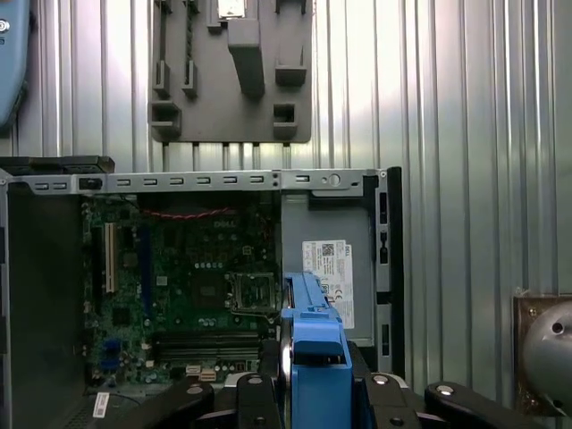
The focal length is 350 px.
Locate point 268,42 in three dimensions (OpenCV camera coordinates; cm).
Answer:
(-2.3, -23.1, 45.9)

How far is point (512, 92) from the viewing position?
1.555 ft

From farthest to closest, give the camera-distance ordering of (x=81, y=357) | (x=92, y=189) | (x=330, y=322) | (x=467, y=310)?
1. (x=467, y=310)
2. (x=81, y=357)
3. (x=92, y=189)
4. (x=330, y=322)

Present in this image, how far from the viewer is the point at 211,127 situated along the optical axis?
45.9 cm

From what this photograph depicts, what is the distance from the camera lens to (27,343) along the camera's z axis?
12.75 inches

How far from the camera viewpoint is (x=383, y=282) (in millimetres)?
298

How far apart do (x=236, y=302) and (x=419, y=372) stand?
26.1 cm

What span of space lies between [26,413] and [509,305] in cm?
56.3

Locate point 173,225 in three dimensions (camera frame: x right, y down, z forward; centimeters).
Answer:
(-14.1, 0.8, 44.5)

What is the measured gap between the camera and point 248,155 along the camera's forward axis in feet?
1.526

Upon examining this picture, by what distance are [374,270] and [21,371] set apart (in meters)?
0.326

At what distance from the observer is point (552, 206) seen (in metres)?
0.474

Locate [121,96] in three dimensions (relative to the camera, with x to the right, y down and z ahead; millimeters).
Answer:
(-219, -162, 465)

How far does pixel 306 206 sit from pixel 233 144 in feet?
0.658

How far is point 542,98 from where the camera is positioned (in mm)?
475

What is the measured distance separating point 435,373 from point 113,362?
419mm

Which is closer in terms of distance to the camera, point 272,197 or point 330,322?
point 330,322

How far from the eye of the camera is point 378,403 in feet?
0.321

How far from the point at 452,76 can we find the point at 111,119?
46.0cm

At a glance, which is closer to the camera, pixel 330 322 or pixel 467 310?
pixel 330 322

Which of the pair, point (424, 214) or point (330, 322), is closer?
point (330, 322)

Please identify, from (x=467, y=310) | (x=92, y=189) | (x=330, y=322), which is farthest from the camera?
(x=467, y=310)

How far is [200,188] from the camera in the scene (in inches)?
11.41
